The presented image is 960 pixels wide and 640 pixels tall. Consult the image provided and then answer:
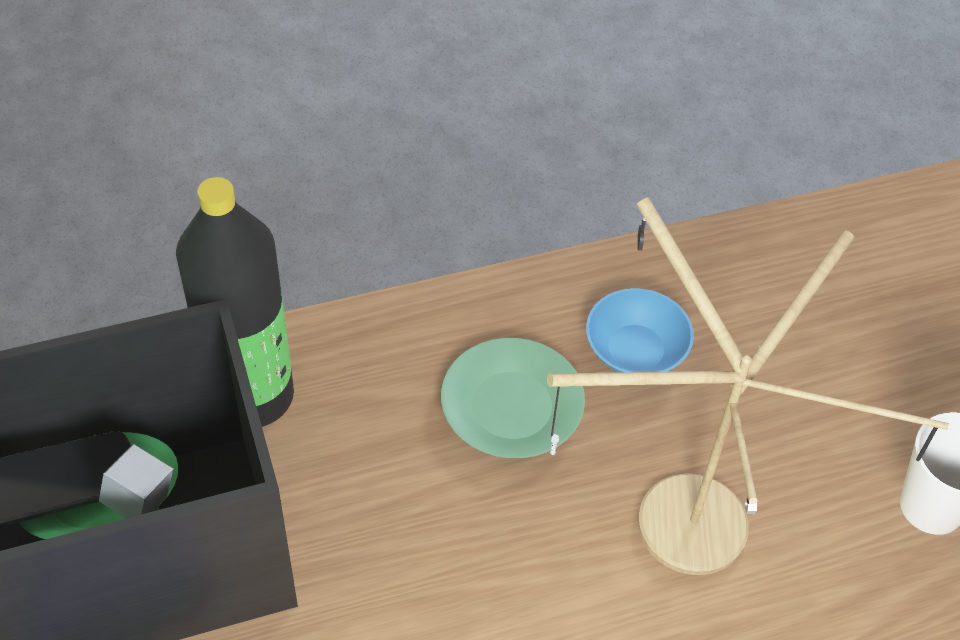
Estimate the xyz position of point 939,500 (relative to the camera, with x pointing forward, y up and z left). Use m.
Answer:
(1.168, -0.150, -0.382)

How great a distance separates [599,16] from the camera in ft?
9.059

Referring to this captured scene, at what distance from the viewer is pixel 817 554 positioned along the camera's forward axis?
4.449ft

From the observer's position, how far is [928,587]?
133.9 cm

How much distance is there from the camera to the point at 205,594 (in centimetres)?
123.0

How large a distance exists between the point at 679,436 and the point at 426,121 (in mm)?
1278

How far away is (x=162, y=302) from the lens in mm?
2309

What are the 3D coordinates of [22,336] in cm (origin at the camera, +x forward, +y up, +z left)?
(225.9, -2.7, 73.5)

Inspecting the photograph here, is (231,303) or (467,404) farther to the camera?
(467,404)

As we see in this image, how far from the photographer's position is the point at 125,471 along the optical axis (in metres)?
1.162

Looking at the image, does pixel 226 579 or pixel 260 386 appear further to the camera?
pixel 260 386

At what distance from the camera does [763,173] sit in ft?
8.289

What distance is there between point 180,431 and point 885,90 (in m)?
1.764

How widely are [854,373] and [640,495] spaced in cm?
28.1

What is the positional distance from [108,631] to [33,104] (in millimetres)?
1574

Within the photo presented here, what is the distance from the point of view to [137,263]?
2356mm

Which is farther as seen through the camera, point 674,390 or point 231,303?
point 674,390

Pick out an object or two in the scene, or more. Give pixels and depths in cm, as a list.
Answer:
- plate (510, 398): 144.6 cm
- cube (135, 483): 115.7 cm
